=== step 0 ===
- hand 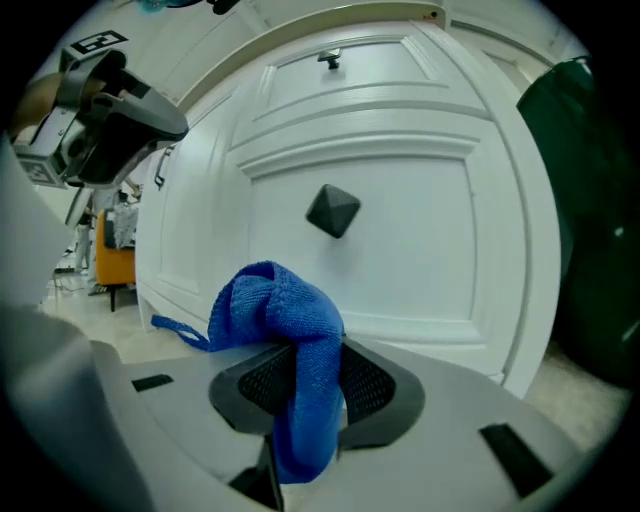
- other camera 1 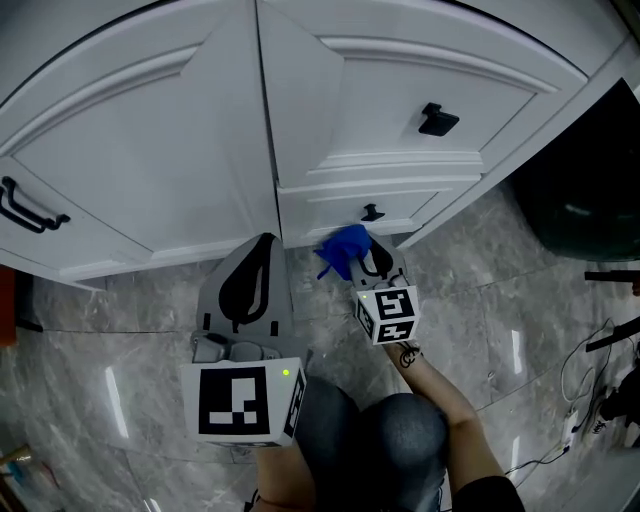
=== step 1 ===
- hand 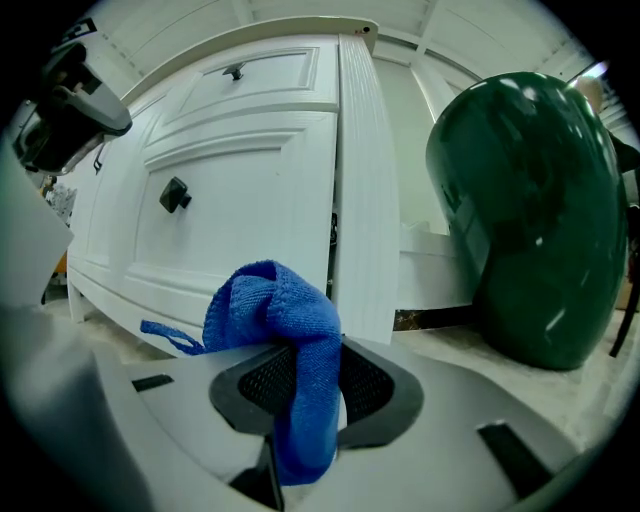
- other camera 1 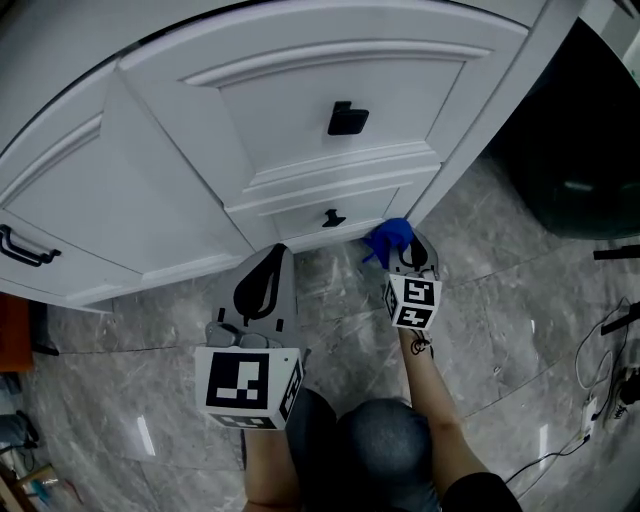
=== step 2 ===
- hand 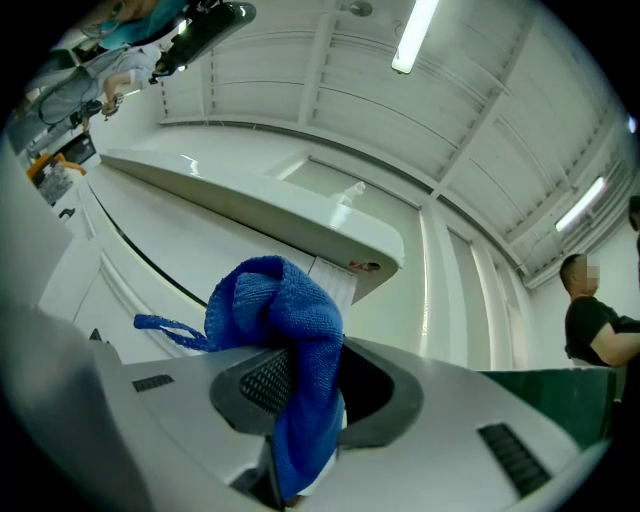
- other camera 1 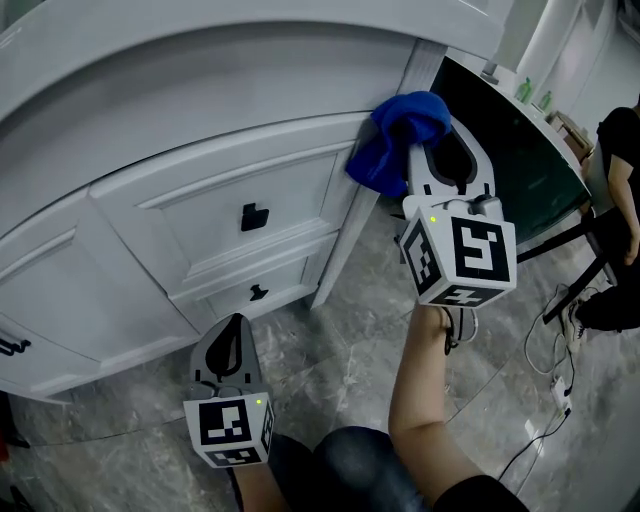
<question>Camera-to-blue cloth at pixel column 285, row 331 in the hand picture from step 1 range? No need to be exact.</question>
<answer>3 in</answer>
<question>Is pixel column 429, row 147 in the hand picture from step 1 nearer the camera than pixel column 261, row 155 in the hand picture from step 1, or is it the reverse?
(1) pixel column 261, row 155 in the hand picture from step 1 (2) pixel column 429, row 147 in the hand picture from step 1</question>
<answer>(1) pixel column 261, row 155 in the hand picture from step 1</answer>
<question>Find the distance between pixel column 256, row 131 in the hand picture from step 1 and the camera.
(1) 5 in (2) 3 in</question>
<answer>(1) 5 in</answer>
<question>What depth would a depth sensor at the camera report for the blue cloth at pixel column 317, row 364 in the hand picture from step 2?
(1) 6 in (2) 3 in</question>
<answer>(2) 3 in</answer>
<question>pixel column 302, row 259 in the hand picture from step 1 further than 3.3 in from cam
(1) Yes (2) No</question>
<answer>(1) Yes</answer>
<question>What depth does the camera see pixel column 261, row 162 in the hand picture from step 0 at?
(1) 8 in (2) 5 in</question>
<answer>(2) 5 in</answer>
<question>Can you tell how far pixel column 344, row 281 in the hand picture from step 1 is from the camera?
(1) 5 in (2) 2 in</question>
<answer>(1) 5 in</answer>
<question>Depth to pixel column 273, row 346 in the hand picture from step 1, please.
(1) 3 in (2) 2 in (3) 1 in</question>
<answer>(1) 3 in</answer>
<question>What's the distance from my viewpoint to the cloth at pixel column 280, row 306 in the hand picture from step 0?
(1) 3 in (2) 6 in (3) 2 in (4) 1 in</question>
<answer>(1) 3 in</answer>
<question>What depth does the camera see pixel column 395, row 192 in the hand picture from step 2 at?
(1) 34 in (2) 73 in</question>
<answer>(2) 73 in</answer>
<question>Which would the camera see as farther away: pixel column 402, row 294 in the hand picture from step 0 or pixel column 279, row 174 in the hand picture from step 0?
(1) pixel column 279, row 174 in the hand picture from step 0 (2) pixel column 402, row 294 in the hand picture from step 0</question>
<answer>(1) pixel column 279, row 174 in the hand picture from step 0</answer>
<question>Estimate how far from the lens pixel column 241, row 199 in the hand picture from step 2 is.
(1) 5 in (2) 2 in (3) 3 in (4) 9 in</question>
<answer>(1) 5 in</answer>
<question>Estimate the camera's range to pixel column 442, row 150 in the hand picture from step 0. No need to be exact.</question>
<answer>3 in</answer>
